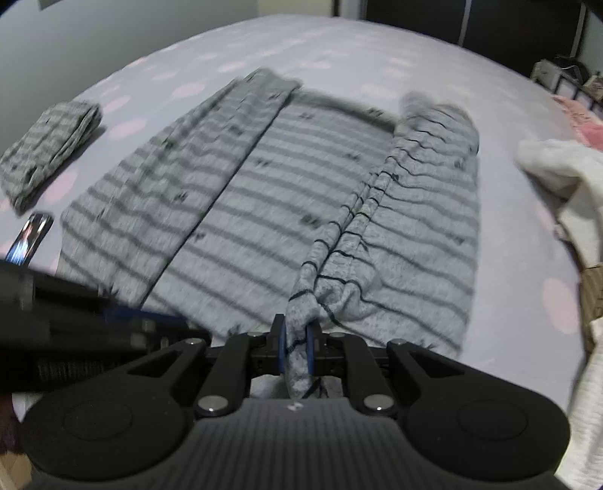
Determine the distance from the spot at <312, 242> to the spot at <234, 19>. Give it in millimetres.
2442 millimetres

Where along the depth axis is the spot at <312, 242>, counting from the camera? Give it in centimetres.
23.6 centimetres

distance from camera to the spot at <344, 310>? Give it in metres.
0.167 metres

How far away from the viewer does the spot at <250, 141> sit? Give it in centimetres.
31.4 centimetres

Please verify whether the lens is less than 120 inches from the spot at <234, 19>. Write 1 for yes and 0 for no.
1

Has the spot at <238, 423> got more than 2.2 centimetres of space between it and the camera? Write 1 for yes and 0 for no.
1

